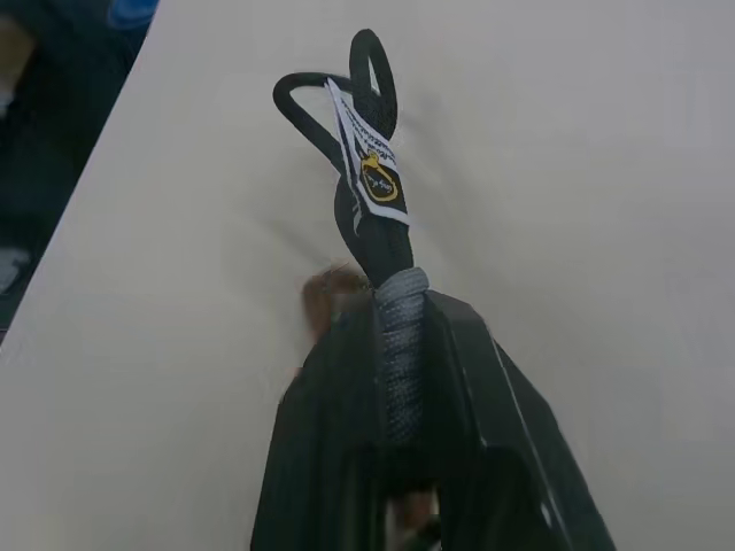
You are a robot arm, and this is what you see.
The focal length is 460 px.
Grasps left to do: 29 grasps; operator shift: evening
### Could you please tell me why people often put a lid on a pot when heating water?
A lid keeps heat in, so the water boils sooner.

### Does the surface at (x=284, y=231) fall at a range of less than 30 cm from the camera?
yep

### Tell me how far into the scene the strap located at (x=364, y=150) sits, measured from the camera.
approximately 11.6 cm

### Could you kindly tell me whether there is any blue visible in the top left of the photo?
Yes, there is.

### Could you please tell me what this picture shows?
A dark gripper holds a looped black and grey cord with a small label over a pale, flat surface.

### Camera-to-surface at (x=463, y=189) range?
approximately 16.1 cm

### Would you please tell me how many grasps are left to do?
There are 29 grasps left to do.

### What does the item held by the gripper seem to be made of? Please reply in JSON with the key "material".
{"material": "woven fabric cord"}

